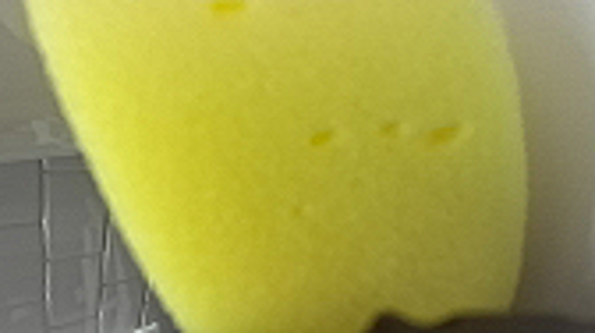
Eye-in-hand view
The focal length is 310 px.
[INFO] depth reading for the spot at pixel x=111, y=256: 51.2 centimetres
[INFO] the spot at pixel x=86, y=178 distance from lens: 42.6 centimetres
